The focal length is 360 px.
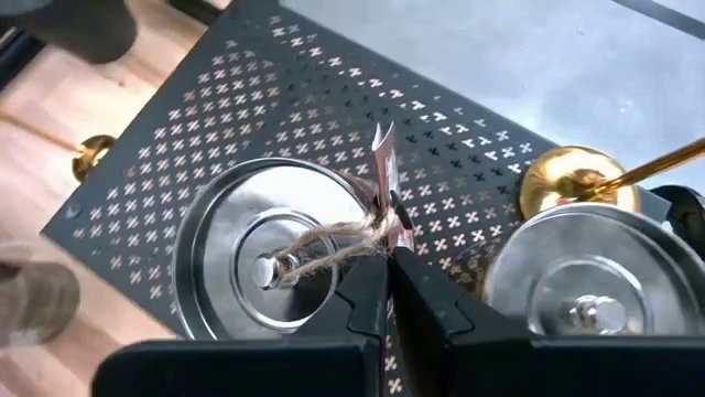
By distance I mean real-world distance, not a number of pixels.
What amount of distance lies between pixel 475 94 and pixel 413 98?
122.4cm

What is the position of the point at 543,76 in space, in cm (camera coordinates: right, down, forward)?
(70.5, -46.7, 134.8)

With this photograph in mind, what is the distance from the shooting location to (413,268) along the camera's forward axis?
8.7cm

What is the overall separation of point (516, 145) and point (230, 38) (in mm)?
210

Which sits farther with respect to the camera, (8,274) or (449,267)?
(8,274)

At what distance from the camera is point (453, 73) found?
4.499ft

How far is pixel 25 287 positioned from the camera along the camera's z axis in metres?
0.300

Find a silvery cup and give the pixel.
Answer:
(275,259)

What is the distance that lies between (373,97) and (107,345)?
1.116ft

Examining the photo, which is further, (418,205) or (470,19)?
(470,19)

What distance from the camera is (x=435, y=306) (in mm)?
68

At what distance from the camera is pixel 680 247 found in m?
0.119

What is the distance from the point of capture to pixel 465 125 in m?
0.228

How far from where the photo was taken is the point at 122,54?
16.55 inches

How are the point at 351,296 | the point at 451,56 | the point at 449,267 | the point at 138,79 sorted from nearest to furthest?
the point at 351,296, the point at 449,267, the point at 138,79, the point at 451,56

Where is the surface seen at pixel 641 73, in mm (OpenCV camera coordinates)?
(1068, -475, 1332)

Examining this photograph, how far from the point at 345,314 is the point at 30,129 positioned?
513 millimetres

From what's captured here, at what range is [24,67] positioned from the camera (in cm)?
42.5
